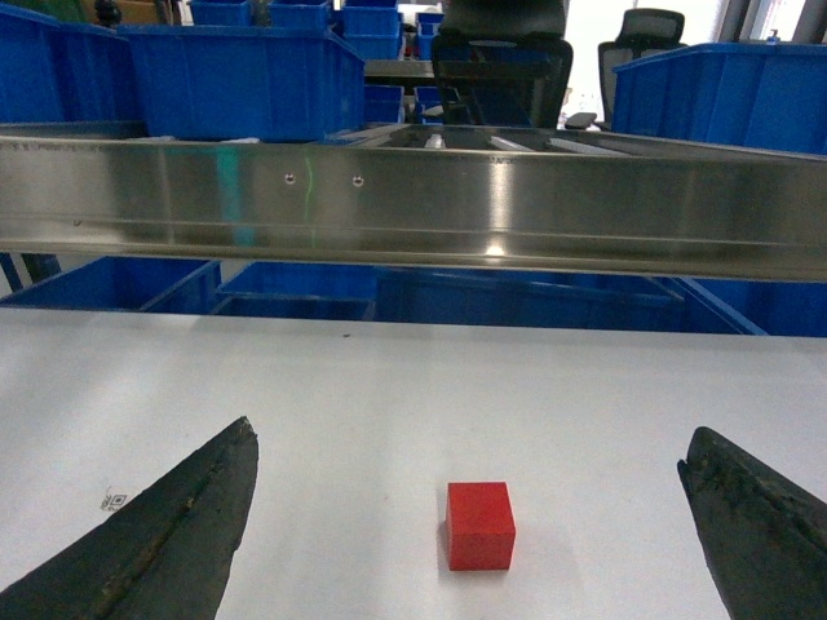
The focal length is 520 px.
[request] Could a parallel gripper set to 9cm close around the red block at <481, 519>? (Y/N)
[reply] Y
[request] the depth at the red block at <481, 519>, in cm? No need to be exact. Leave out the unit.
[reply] 28
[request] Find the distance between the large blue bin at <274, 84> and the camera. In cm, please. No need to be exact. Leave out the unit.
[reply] 84
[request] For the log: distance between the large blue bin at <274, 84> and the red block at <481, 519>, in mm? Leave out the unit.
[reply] 800
